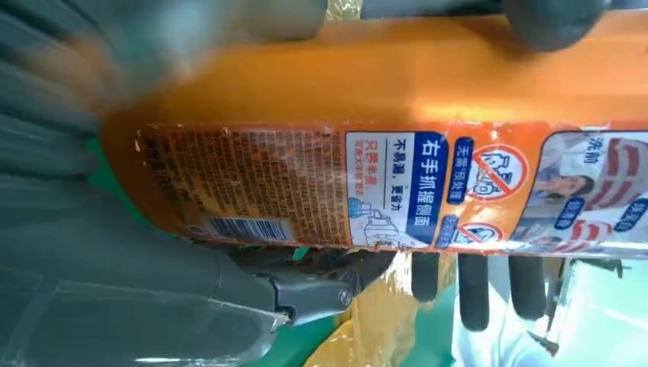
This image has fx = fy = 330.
Query: Work out which of the yellow sheet at x=375, y=329 and the spot at x=296, y=121 is closer to the camera.
Result: the spot at x=296, y=121
Query: Work out which of the spot at x=392, y=324 and the spot at x=323, y=95 is closer to the camera.
Result: the spot at x=323, y=95
Query: Work out which of the spot at x=397, y=334 and the spot at x=313, y=98 is closer to the camera.
Result: the spot at x=313, y=98
Query: What distance is the spot at x=372, y=319 from the camera at? Answer in millimeters.
Result: 445 millimeters
